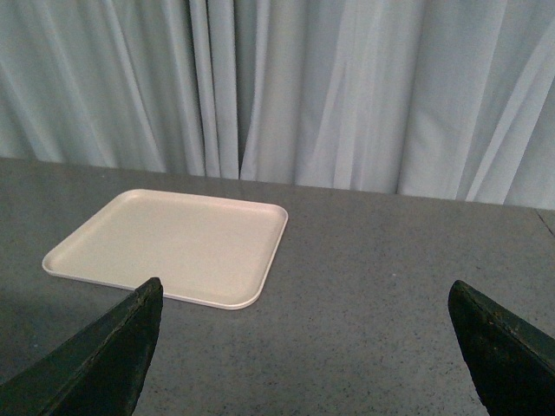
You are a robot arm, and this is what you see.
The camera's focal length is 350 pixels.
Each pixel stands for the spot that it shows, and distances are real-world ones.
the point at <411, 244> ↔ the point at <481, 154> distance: 19 cm
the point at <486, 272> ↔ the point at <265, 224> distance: 32 cm
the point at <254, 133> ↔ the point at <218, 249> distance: 24 cm
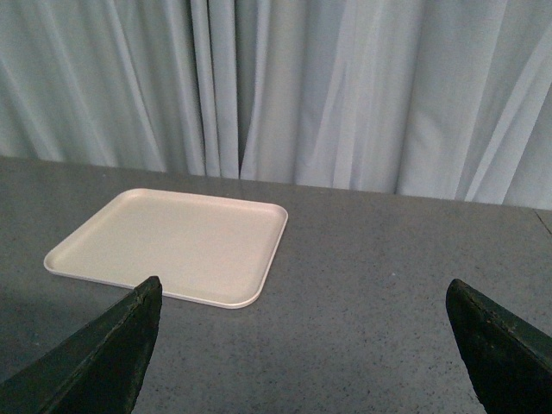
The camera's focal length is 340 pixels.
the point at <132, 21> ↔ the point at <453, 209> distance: 64 cm
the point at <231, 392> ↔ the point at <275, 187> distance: 41 cm
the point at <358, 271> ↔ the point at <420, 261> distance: 9 cm
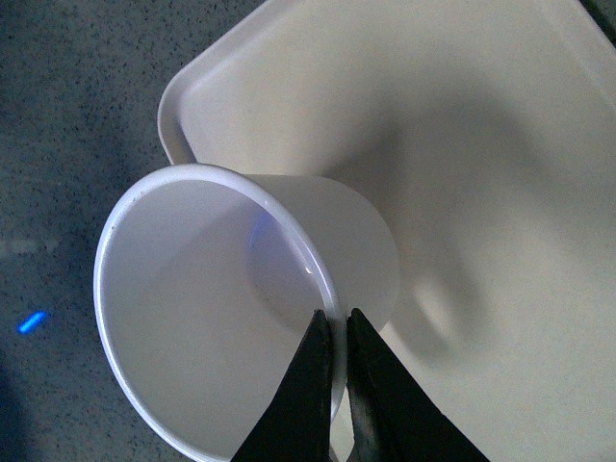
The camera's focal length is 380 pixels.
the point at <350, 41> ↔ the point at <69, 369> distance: 29 cm
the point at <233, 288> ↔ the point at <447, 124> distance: 13 cm
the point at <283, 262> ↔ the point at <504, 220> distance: 11 cm
